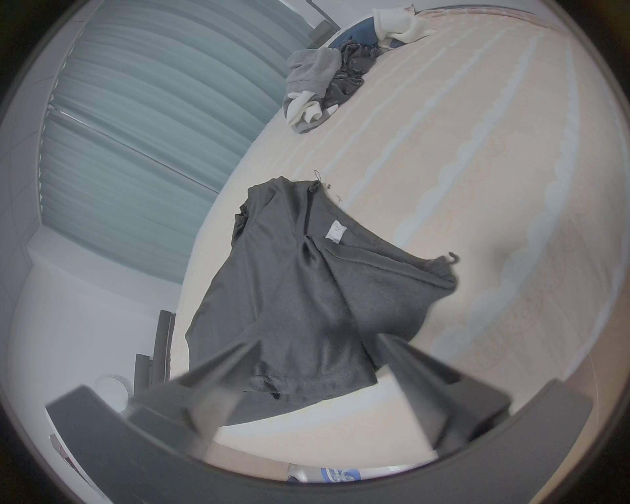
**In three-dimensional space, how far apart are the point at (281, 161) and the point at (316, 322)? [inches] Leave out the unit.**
14.9

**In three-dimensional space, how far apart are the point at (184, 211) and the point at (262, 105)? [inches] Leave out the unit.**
49.8

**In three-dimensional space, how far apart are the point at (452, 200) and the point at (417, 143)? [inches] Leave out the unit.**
3.1

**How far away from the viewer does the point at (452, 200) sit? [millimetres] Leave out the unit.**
99

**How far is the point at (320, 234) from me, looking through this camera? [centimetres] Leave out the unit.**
18.6

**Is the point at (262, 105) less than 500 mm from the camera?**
no

